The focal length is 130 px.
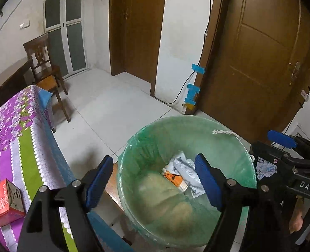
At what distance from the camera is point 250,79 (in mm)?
837

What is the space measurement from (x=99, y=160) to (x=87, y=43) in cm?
193.7

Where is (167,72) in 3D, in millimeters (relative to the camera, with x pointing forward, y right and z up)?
(1186, 122, 529)

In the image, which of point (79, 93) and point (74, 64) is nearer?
point (79, 93)

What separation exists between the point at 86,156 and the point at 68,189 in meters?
1.019

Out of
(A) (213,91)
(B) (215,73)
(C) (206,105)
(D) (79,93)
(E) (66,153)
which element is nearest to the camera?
(E) (66,153)

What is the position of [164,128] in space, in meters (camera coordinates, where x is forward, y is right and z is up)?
(0.257, 0.019, -0.004)

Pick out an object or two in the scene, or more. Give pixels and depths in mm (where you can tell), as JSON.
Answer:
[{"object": "floral tablecloth", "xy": [11, 137]}, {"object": "green-lined bin", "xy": [132, 145], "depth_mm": 202}]

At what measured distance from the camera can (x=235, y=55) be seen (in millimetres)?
814

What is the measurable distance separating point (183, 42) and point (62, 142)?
1.393m

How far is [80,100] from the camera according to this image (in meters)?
1.372

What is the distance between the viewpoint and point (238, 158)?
8.71 inches

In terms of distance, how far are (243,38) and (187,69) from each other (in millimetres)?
607

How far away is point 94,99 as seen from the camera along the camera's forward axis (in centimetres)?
141.6

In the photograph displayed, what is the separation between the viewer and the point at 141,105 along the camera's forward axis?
4.590 feet

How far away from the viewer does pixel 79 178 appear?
783 millimetres

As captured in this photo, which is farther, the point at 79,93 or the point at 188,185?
the point at 79,93

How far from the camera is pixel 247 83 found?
0.875 meters
